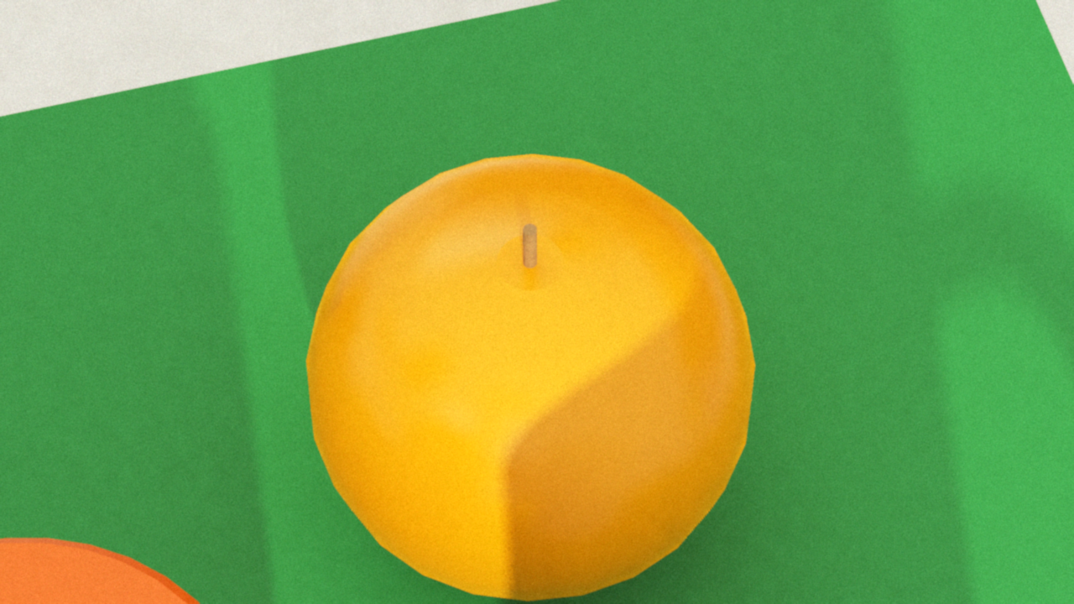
For this image, determine the depth of the point at (75, 64).
Answer: 1.808 m.
If you measured straight from the point at (226, 386) to the point at (631, 444) with a ruler, what would you get?
Answer: 0.113 m.
Are the camera and the point at (903, 49) separated by more than 0.9 m?
Answer: No.
Can you see whether the point at (631, 444) or the point at (78, 282) is farther from the camera?
Answer: The point at (78, 282).
How far is the point at (514, 549) from me, looking through this camera?
Answer: 0.569 m.
Give the 3D distance separating the point at (78, 282) and the point at (596, 196).
Answer: 0.131 m.
How far does the camera sit from the point at (596, 196)?
Answer: 0.579 m.
